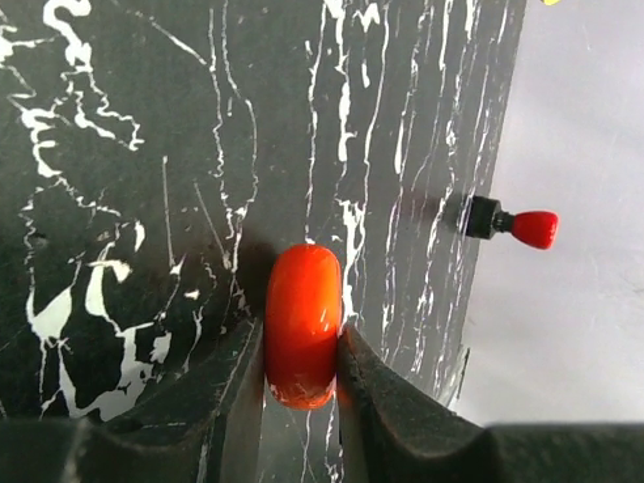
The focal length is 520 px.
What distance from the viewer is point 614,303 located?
60.0 centimetres

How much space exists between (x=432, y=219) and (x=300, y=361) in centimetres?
24.3

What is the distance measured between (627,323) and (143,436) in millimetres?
661

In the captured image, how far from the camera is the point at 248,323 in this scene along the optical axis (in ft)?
0.450

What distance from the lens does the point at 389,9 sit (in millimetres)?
207

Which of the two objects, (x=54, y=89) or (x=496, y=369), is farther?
(x=496, y=369)

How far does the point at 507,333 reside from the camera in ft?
2.209

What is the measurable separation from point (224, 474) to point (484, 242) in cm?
59.7

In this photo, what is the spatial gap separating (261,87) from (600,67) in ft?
1.684

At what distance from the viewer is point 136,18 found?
96 millimetres

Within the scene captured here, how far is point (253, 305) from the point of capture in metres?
0.158

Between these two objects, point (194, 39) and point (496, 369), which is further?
point (496, 369)

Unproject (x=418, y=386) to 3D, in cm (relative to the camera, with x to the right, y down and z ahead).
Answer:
(8.7, 13.1, 46.0)

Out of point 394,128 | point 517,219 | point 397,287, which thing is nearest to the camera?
point 394,128

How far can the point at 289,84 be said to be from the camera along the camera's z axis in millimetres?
151

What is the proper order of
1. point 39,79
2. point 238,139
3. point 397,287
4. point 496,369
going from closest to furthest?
point 39,79 → point 238,139 → point 397,287 → point 496,369

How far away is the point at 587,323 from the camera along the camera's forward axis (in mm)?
623

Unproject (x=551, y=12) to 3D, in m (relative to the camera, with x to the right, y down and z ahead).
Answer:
(0.233, -0.232, 0.535)

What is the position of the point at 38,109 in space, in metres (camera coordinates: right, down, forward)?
(-0.046, -0.021, 0.082)

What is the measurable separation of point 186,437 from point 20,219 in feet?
0.153

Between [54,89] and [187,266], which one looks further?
[187,266]

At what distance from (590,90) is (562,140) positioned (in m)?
0.056

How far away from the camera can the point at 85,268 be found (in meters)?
0.097
